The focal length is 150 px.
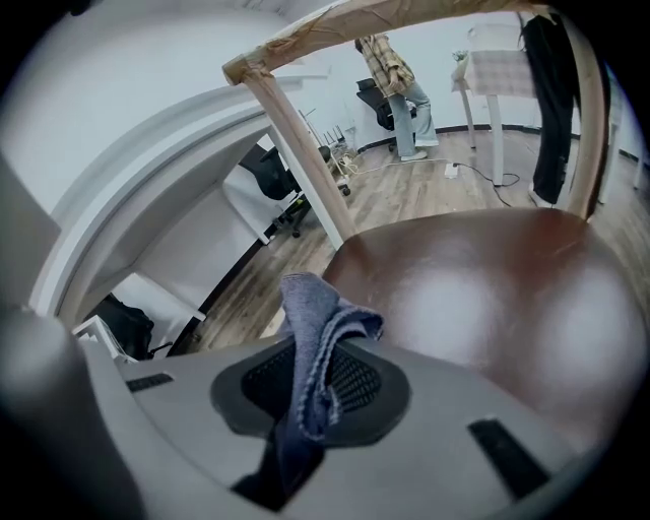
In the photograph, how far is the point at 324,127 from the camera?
182.7 cm

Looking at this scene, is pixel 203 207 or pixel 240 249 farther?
pixel 240 249

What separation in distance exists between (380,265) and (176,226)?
1.411 meters

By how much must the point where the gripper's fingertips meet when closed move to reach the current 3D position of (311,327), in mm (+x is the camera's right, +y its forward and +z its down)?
(3, -19, -13)

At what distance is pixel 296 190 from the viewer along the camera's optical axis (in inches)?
48.49

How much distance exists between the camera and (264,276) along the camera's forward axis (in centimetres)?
108.6

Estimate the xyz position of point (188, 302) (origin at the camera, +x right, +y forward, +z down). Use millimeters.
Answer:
(-1085, 1050, 355)

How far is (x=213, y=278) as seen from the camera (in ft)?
3.937

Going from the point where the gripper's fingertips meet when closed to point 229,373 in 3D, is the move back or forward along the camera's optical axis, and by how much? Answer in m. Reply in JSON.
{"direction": "back", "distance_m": 0.056}

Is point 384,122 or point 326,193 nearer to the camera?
point 326,193

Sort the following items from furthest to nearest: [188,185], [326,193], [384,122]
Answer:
[384,122], [188,185], [326,193]

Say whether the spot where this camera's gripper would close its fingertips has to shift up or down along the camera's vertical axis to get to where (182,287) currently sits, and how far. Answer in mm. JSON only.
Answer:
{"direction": "down", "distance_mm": 175}

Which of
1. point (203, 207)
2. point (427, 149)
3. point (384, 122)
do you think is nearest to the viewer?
point (203, 207)

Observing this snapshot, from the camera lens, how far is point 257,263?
1.282 m

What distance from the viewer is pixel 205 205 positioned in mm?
1062

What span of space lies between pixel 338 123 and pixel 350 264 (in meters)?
2.817

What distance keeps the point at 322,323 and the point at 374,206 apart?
1.081m

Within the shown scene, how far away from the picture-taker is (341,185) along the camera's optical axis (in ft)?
4.323

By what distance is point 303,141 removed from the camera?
0.139 meters

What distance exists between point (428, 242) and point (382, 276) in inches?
2.49

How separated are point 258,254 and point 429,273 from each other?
144.7cm

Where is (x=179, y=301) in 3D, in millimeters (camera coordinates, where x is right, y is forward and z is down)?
(-1095, 956, 326)

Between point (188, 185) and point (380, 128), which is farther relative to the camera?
point (380, 128)

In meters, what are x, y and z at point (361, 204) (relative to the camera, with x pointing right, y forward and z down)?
(0.334, 1.111, -0.424)

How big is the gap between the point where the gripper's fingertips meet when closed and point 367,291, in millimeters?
70

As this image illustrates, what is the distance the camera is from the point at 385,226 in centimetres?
19.2

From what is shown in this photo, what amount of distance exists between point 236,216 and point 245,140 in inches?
38.56
